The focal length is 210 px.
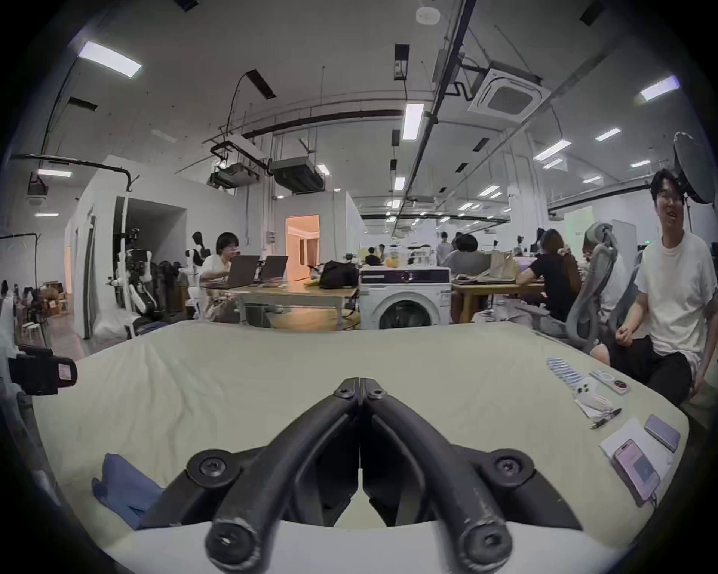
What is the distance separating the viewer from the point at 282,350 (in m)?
0.75

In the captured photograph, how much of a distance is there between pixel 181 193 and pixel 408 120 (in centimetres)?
490.5

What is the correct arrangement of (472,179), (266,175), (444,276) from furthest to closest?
(472,179)
(266,175)
(444,276)

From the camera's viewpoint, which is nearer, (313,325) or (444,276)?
(444,276)

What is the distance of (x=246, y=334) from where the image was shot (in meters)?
0.92

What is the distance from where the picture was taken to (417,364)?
625 millimetres

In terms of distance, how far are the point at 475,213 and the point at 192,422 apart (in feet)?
29.45

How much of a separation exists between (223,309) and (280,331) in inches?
38.03

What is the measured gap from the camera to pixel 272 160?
16.840 feet

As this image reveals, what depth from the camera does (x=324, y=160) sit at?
21.005 feet

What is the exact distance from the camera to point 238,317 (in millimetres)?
1502

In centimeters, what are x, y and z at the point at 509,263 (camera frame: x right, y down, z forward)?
(102.7, -16.2, 121.2)

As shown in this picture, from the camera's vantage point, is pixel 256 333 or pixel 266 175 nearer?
pixel 256 333

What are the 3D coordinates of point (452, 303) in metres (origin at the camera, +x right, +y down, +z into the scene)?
(0.626, 0.109, 1.336)

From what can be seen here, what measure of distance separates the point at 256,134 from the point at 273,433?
4946 mm

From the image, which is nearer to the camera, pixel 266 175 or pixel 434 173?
pixel 266 175

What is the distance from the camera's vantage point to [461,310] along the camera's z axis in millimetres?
1337

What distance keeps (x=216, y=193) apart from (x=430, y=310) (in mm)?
5869

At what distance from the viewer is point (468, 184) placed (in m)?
6.79

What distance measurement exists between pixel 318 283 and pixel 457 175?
8.15m

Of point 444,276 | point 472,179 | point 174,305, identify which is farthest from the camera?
point 472,179

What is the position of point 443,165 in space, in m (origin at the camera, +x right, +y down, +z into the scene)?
(3.151, -4.524, 6.674)

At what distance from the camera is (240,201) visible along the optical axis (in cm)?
539.5
